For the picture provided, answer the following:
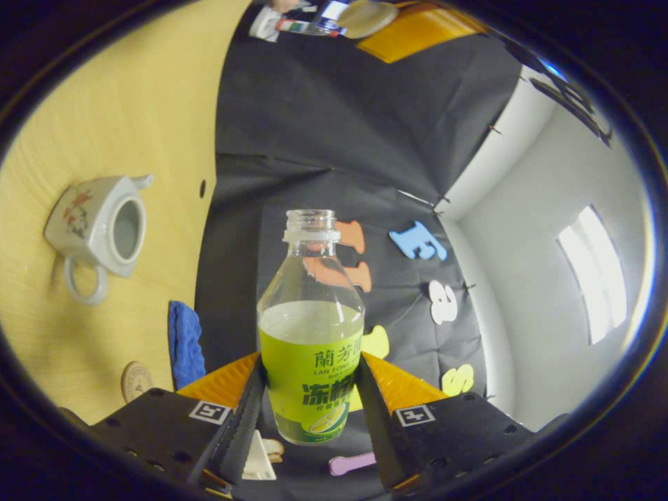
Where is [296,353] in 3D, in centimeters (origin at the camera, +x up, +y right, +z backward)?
(-5.7, -1.8, -9.8)

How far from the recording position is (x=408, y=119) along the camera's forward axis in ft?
3.29

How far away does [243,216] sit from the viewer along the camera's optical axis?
769 millimetres

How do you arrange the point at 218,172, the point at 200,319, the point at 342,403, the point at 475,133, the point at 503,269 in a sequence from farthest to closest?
the point at 503,269, the point at 475,133, the point at 218,172, the point at 200,319, the point at 342,403

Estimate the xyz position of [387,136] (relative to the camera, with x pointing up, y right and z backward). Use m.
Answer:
(0.700, 0.303, -1.046)

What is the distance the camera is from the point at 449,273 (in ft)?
4.06

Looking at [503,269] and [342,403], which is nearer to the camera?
[342,403]

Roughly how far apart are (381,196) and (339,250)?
0.59 meters

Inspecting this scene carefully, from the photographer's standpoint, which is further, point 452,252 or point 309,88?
point 452,252

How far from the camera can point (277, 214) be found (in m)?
0.84

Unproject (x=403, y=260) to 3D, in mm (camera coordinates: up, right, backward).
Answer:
(-55, 341, -1069)

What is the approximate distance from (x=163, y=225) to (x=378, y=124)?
3.575 ft

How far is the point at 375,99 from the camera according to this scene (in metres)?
0.86

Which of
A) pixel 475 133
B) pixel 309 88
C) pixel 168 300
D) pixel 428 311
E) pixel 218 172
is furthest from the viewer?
pixel 475 133

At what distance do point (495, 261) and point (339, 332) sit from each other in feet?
9.22

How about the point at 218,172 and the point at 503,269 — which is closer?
the point at 218,172

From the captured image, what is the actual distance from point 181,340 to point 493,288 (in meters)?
2.85

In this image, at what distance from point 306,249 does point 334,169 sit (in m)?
1.16

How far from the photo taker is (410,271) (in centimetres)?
104.8

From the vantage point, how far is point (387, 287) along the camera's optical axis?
91.6 cm

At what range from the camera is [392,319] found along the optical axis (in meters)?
0.83

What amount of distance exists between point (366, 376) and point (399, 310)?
2.718 feet

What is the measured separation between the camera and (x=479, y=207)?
2382mm
